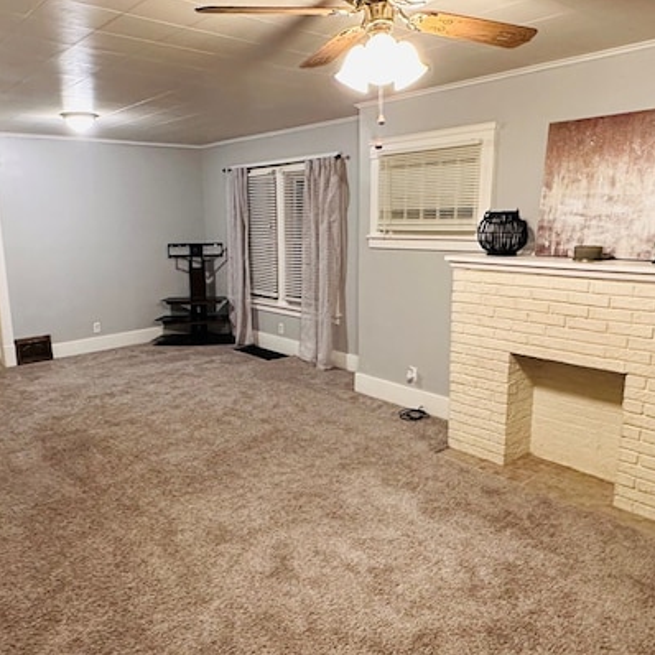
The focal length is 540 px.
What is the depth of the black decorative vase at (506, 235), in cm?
347.1
